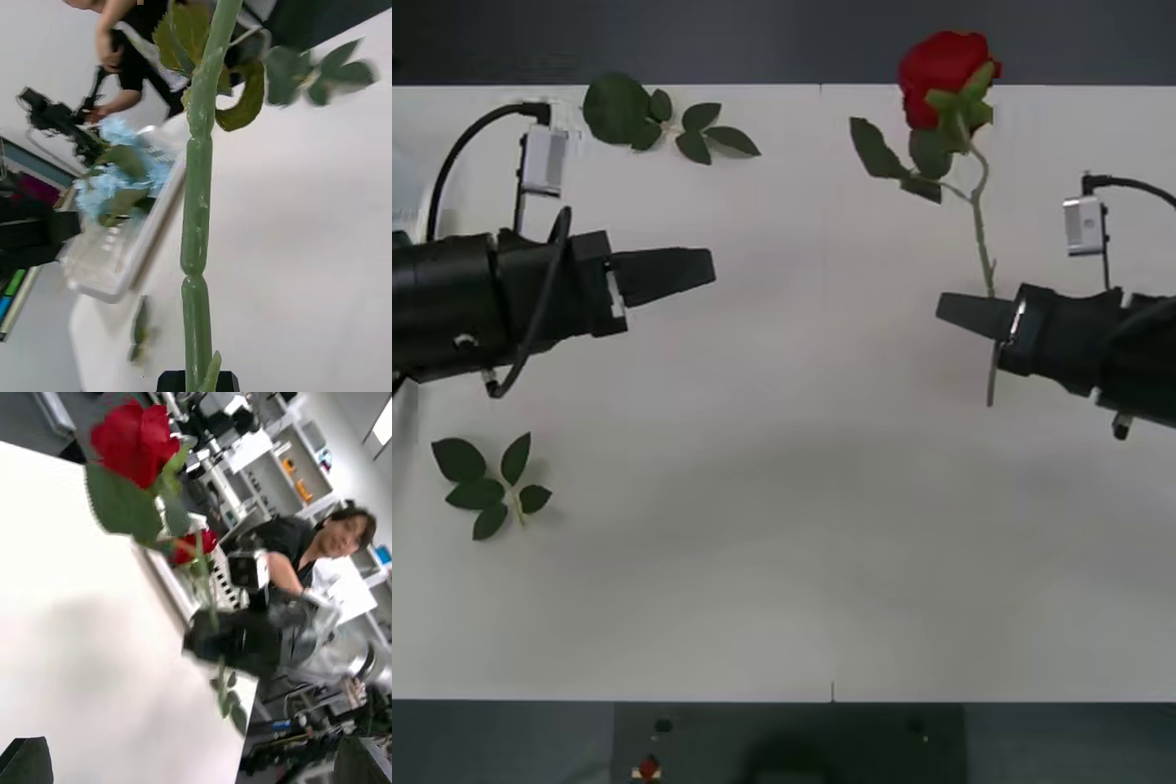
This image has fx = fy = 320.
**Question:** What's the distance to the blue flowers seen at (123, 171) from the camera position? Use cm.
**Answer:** 76.2 cm.

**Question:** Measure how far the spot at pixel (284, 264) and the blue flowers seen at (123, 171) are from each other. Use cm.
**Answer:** 51.1 cm.

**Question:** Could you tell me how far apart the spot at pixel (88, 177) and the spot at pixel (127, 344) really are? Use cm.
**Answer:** 39.3 cm.

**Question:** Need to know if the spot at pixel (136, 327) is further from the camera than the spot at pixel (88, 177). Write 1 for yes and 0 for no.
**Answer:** 0

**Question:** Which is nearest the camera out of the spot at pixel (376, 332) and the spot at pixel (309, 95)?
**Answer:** The spot at pixel (376, 332).

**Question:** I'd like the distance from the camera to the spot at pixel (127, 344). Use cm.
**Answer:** 56.4 cm.

